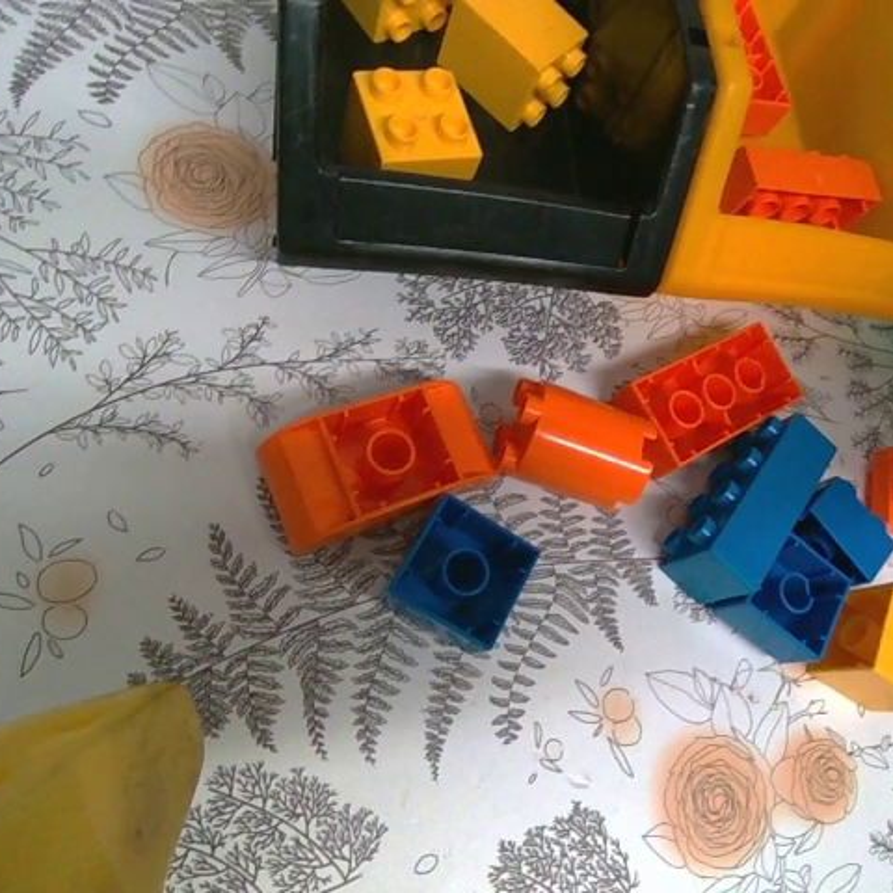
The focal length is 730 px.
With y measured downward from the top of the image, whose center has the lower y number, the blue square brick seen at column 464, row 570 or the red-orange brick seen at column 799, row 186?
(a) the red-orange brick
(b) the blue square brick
a
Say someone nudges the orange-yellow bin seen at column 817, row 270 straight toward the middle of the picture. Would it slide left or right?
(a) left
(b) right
a
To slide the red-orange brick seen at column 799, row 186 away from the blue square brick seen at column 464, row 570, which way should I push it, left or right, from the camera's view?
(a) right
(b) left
a
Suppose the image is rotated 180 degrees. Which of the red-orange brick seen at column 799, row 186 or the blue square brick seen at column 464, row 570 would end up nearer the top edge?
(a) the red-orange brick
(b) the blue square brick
b
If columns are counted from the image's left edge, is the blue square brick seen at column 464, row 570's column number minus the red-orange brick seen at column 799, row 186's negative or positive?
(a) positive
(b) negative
b
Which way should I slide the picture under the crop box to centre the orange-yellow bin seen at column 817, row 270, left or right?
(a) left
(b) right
a
